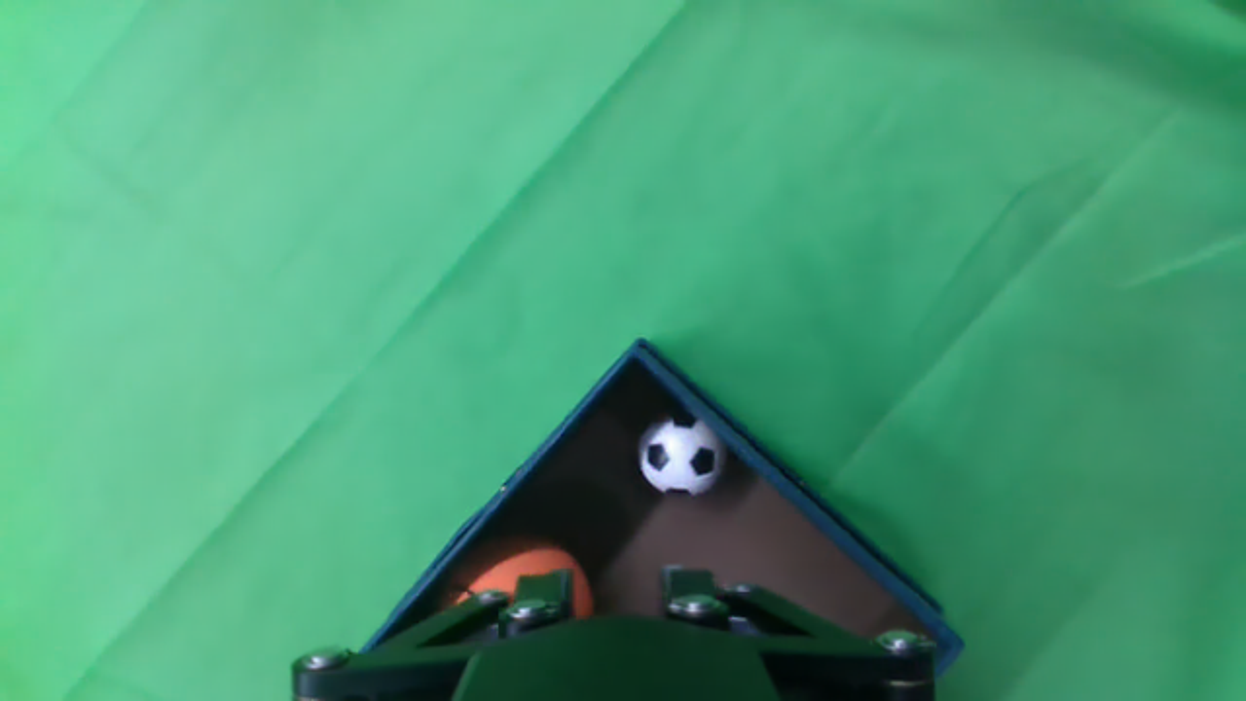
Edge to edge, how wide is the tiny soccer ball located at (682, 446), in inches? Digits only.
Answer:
1.3
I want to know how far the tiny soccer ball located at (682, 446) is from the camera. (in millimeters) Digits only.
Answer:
331
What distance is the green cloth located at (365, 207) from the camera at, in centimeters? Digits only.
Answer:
38.4
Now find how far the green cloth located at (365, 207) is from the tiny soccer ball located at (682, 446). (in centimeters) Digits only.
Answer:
17.5
